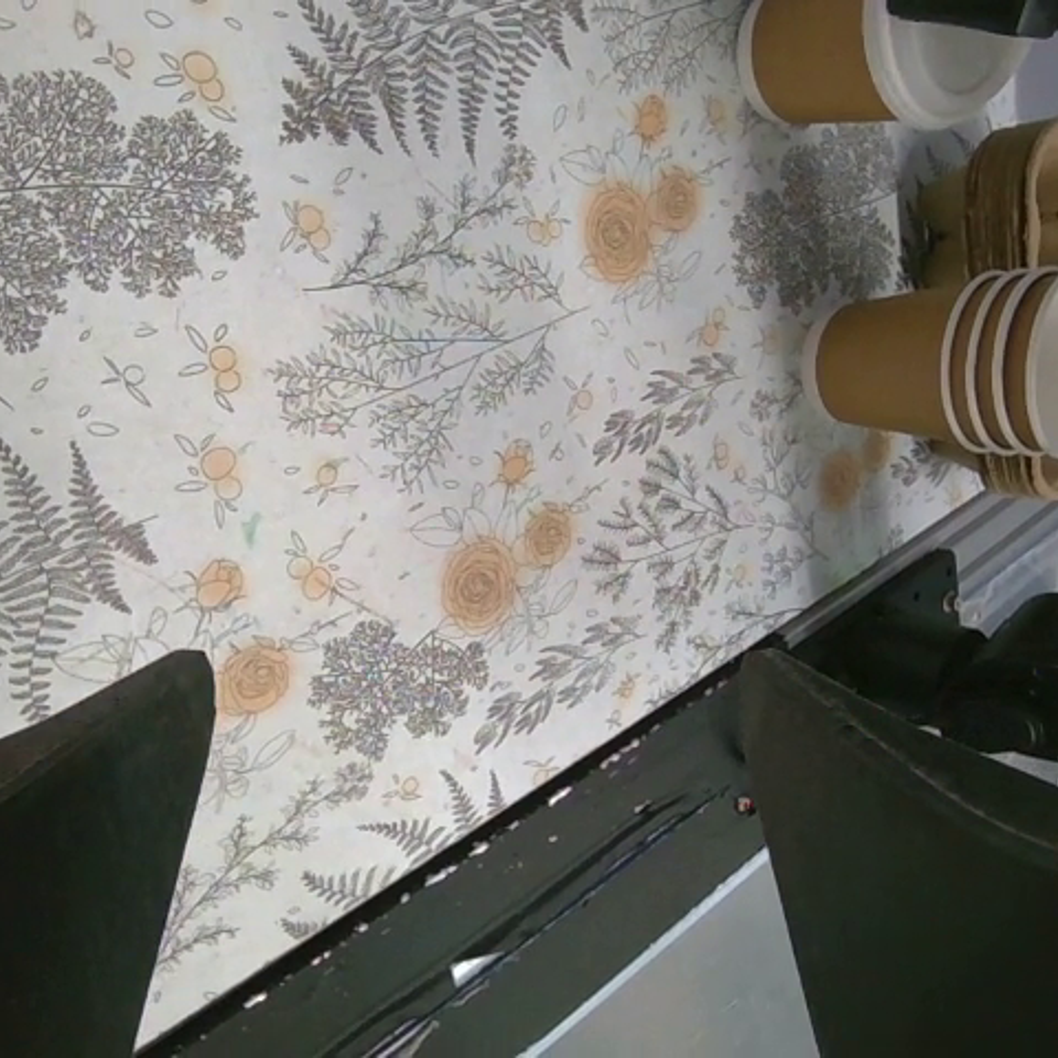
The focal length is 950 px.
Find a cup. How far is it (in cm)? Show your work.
Position in the image: (836, 65)
Opposite edges: (736, 56), (1013, 70)
Span in pixels = √((1013 - 736)² + (70 - 56)²) = 277 px
Real span ≈ 12.3 cm
Distance = focal length · real span / span in pixels = 950 · 12.3 / 277 = 42.2 cm
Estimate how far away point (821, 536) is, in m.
0.556
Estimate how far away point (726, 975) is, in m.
0.558
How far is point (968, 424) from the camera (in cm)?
44.5
